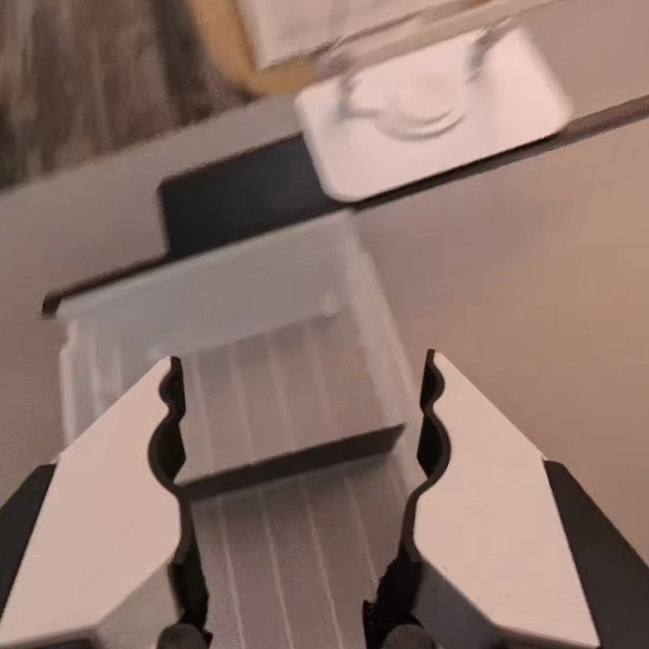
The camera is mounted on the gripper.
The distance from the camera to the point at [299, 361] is 37.7 cm.
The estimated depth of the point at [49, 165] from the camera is 164.9 cm.
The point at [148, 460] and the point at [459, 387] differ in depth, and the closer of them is the point at [148, 460].
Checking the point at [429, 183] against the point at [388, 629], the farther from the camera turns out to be the point at [429, 183].
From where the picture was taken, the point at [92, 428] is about 9.5 cm away.
